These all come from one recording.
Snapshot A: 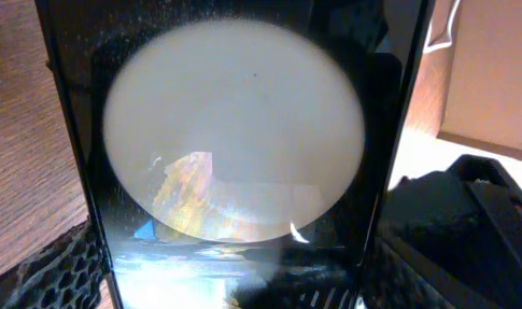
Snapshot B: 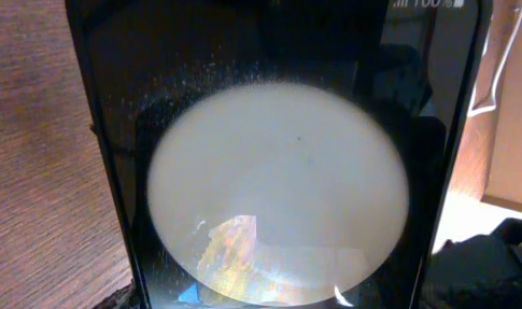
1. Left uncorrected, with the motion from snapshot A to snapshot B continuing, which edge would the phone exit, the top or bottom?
Bottom
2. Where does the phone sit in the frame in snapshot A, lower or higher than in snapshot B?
Higher
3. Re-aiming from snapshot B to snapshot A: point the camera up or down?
Down
